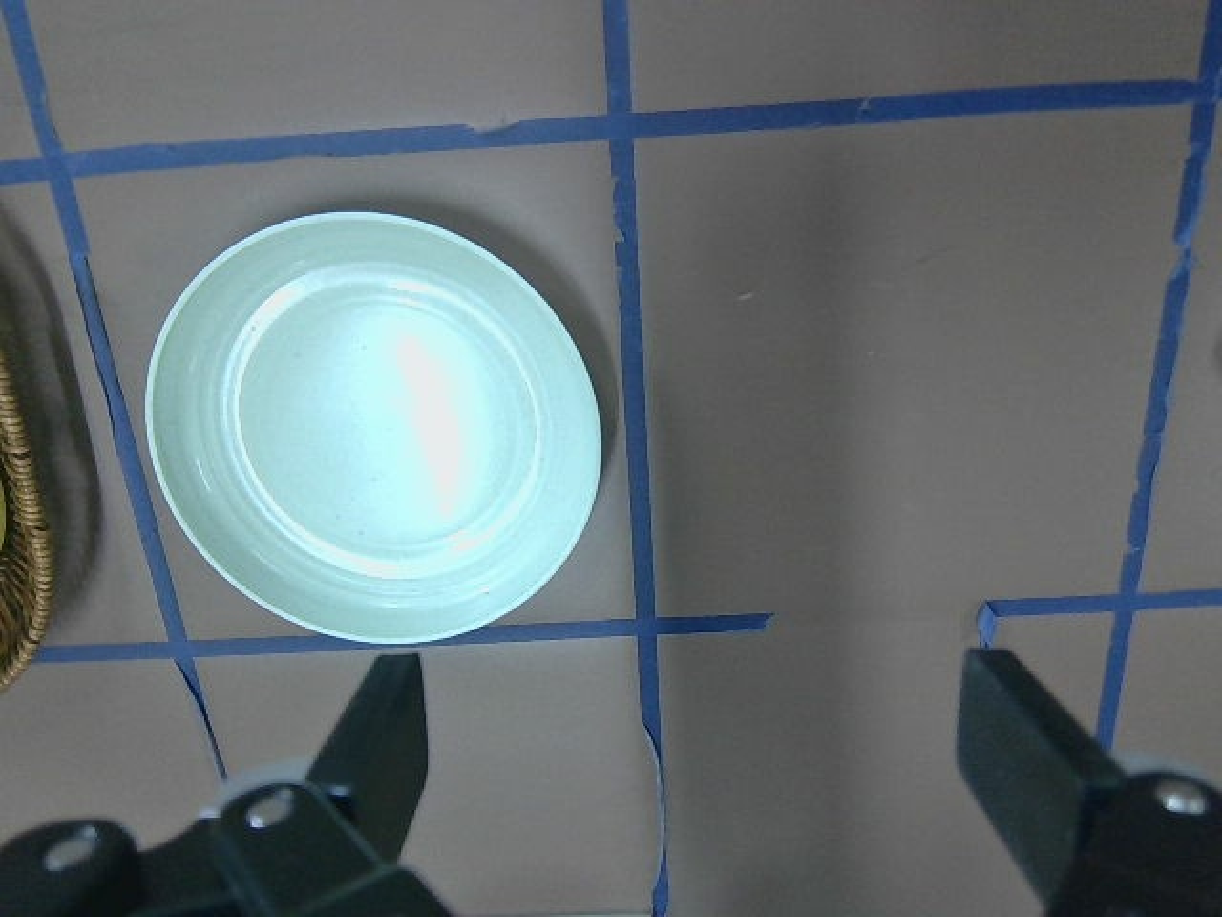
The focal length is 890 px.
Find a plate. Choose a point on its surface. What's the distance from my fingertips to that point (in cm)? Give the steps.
Where the fingertips would meet: pixel (690, 672), depth ≈ 15.9 cm
Plate: pixel (371, 411), depth ≈ 40.3 cm
Forward = object depth - fingertip depth = 40.3 - 15.9 = 24.4 cm
Right of the fingertips ≈ -12.6 cm
Down from the fingertips ≈ -5.9 cm
Straight-line distance = √(forward² + right² + down²) = √(24.4² + (-12.6)² + (-5.9)²) = 28.1 cm
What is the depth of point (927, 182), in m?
0.373
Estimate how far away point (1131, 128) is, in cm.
36.5
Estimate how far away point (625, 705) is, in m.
0.465
